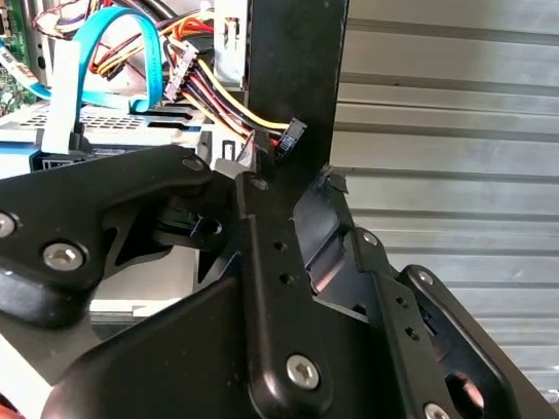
[request] Could you work out the distance between the small black connector located at x=286, y=137 and the surface at x=338, y=356? Reply in plain English.
[reply] Between the small black connector located at x=286, y=137 and the surface at x=338, y=356, the distance is 89 mm.
[request] Depth comparison between the small black connector located at x=286, y=137 and the surface at x=380, y=102: which is farther? Reply in plain English.
[reply] Of the small black connector located at x=286, y=137 and the surface at x=380, y=102, the more distant from the viewpoint is the surface at x=380, y=102.
[request] camera to the surface at x=338, y=356 longer than camera to the surface at x=219, y=201?
[reply] No
[request] Tell me the distance between the surface at x=193, y=211 and the surface at x=144, y=163. Reply in plain English.
[reply] The 3D distance between the surface at x=193, y=211 and the surface at x=144, y=163 comes to 19 mm.
[request] What's the camera's distance to the surface at x=377, y=175? Reply in plain English.
[reply] From the viewpoint of this photo, the surface at x=377, y=175 is 368 mm away.
[request] Pick the farther one: the surface at x=179, y=350 or the surface at x=144, y=163. Reply in plain English.
[reply] In terms of distance to the camera, between the surface at x=179, y=350 and the surface at x=144, y=163 the larger belongs to the surface at x=144, y=163.
